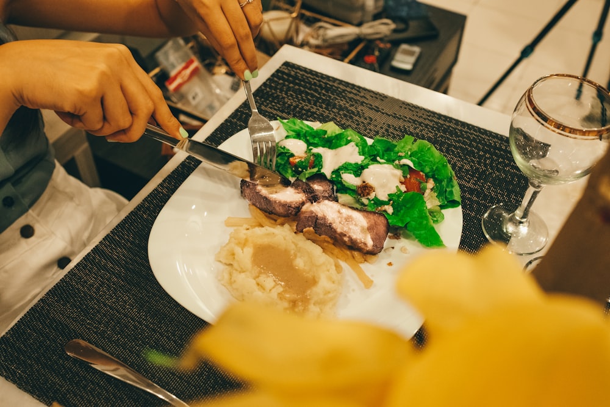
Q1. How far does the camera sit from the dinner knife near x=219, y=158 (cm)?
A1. 49.5 centimetres

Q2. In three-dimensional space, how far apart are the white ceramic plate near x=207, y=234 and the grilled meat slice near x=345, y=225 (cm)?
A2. 12.2 centimetres

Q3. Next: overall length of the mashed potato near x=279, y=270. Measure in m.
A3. 0.102 metres

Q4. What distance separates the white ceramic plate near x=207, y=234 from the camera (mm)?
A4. 511 millimetres

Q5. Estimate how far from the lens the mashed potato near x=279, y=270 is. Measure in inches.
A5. 18.4 inches

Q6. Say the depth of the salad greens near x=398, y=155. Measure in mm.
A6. 537 millimetres

